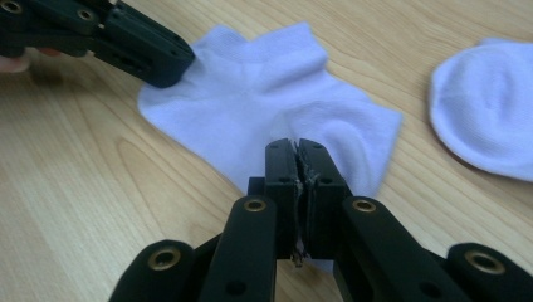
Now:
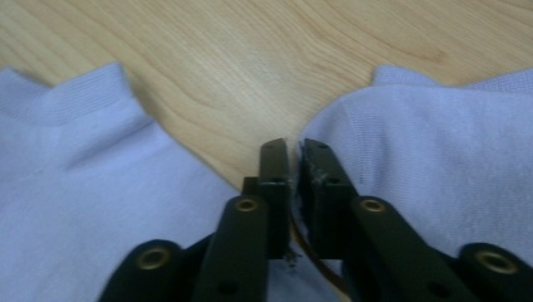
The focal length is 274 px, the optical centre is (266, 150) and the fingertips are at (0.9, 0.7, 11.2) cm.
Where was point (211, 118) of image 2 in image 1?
[359, 66]
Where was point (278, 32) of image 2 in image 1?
[399, 16]
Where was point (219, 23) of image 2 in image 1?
[354, 8]
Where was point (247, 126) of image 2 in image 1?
[386, 72]
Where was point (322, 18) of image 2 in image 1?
[432, 9]
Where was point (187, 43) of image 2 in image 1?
[333, 18]
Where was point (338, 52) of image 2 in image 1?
[448, 30]
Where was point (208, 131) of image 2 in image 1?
[357, 73]
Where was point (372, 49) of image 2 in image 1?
[475, 30]
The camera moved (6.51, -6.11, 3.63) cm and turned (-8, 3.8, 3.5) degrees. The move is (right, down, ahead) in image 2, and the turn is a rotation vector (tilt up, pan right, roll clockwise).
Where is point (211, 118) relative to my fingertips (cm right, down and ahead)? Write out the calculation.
In image 1: (359, 66)
Lens distortion: small
Without the rotation = (359, 66) rotated by (8, -3.8, -3.5) degrees = (337, 19)
Parallax in x = 337 − 211 = 126 px
Pixels from centre = 337 − 266 = 71 px
Depth = (focal length × move right − pixels from centre × move ahead) ÷ parallax = (274 × 6.51 − 71 × 3.63) ÷ 126 = (1783.74 − 257.73) ÷ 126 = 1526.01 ÷ 126 = 12.1 cm
Right of the camera = (x − centre x) × depth ÷ focal length = (211 − 266) × 12.1 ÷ 274 = -2.4 cm
Down from the camera = (y − centre y) × depth ÷ focal length = (118 − 150) × 12.1 ÷ 274 = -1.4 cm
From the fingertips = (right, down, depth) − fingertips = (-2.4, -1.4, 12.1) − (0.9, 0.7, 11.2) = (-3.3, -2.1, 0.9) cm
Would the fingertips close on that exact spot? maybe
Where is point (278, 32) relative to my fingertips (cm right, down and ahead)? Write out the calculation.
In image 1: (399, 16)
Lens distortion: small
Without the rotation = (399, 16) rotated by (8, -3.8, -3.5) degrees = (377, -38)
Parallax in x = 377 − 278 = 99 px
Pixels from centre = 377 − 266 = 111 px
Depth = (focal length × move right − pixels from centre × move ahead) ÷ parallax = (274 × 6.51 − 111 × 3.63) ÷ 99 = (1783.74 − 402.93) ÷ 99 = 1380.81 ÷ 99 = 13.9 cm
Right of the camera = (x − centre x) × depth ÷ focal length = (278 − 266) × 13.9 ÷ 274 = 0.6 cm
Down from the camera = (y − centre y) × depth ÷ focal length = (32 − 150) × 13.9 ÷ 274 = -6.0 cm
From the fingertips = (right, down, depth) − fingertips = (0.6, -6.0, 13.9) − (0.9, 0.7, 11.2) = (-0.3, -6.7, 2.7) cm
Would the fingertips close on that exact spot? no
